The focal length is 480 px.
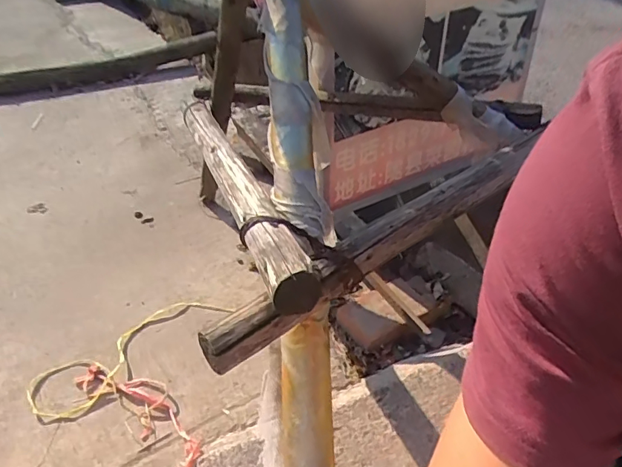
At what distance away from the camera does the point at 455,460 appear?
28.4 centimetres

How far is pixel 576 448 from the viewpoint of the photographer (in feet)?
0.768

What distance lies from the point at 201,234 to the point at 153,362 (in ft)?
1.352

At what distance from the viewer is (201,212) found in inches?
52.35

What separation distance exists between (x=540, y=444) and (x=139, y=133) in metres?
1.672

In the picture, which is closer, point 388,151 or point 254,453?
point 254,453

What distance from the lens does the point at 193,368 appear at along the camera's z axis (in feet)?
2.951

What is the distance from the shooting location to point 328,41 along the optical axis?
2.775 feet

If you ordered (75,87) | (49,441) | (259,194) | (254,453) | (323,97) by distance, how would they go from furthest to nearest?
(75,87), (323,97), (49,441), (254,453), (259,194)

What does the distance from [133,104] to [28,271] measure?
3.041 ft

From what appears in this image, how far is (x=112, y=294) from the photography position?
1045 mm

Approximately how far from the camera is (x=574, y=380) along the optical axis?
0.228 m

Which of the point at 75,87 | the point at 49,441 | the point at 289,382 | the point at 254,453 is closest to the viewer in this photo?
the point at 289,382

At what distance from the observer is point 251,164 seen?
1453 mm

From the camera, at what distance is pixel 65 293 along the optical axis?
1.061 meters

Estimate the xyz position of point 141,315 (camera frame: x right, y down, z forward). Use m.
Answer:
(-0.357, 0.172, 1.018)

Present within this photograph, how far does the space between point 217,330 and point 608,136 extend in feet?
1.147

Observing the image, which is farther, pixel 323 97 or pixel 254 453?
pixel 323 97

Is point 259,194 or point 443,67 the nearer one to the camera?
point 259,194

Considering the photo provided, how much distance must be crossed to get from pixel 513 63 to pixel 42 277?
4.175 ft

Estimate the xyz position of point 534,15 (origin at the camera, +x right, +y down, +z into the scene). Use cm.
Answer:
(56.1, -54.8, 121.5)

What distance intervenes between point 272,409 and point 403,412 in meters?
0.290

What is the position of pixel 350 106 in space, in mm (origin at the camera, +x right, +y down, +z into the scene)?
(80, -261, 997)
